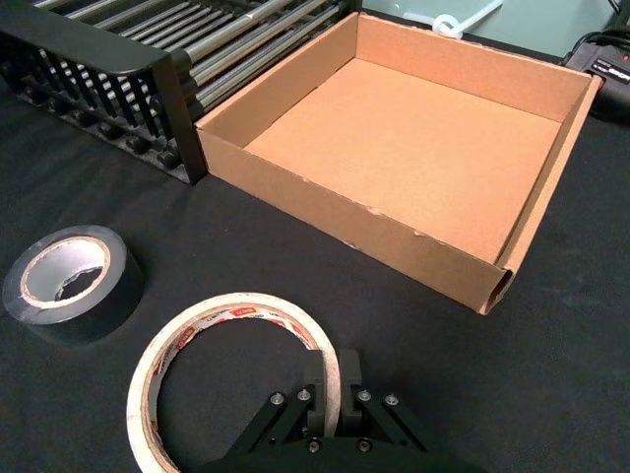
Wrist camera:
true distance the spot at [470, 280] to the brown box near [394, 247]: 0.040 metres
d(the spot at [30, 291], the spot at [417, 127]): 0.267 metres
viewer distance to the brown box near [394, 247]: 0.202 metres
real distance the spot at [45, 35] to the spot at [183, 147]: 0.092 metres
